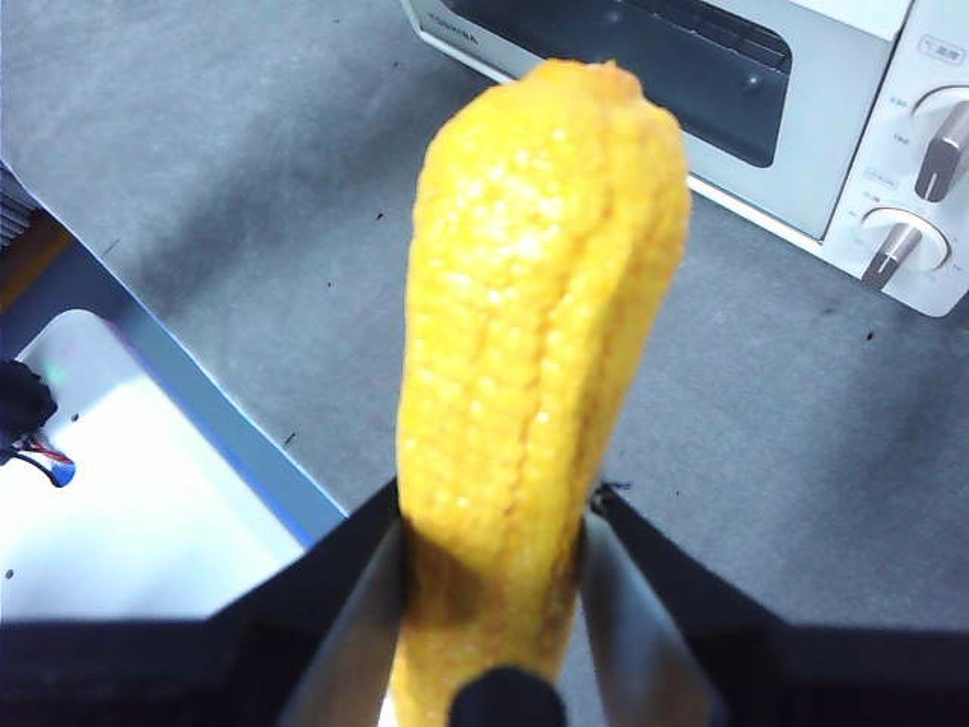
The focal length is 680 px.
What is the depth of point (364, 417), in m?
0.421
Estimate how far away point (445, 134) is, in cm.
9.0
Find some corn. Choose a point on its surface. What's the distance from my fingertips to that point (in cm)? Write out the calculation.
Where the fingertips would meet: at (495, 493), depth ≈ 13.4 cm
Corn: at (553, 205), depth ≈ 8.4 cm
Ahead = object depth - fingertip depth = 8.4 - 13.4 = -5.0 cm
Right of the fingertips ≈ 0.7 cm
Down from the fingertips ≈ -4.5 cm
Straight-line distance = √(ahead² + right² + down²) = √((-5.0)² + 0.7² + (-4.5)²) = 6.8 cm
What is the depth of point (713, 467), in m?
0.362
